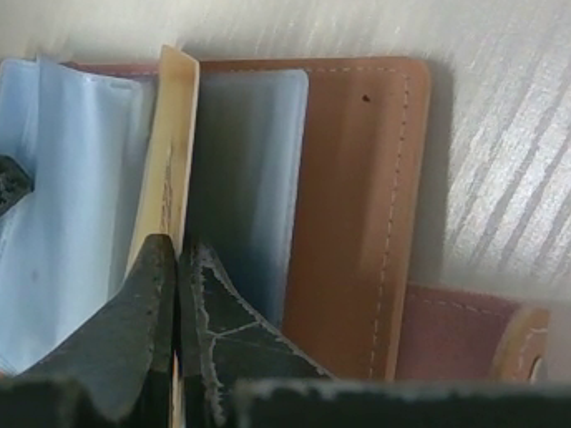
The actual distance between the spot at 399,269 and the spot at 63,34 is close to 5 in.
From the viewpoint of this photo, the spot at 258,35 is 6 in away.
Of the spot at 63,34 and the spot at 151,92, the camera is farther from the spot at 63,34.
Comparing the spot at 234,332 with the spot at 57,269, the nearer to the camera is the spot at 234,332.
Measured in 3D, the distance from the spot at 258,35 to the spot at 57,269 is 3 in.
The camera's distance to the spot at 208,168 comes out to 6 in.
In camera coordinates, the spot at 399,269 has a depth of 5 in.
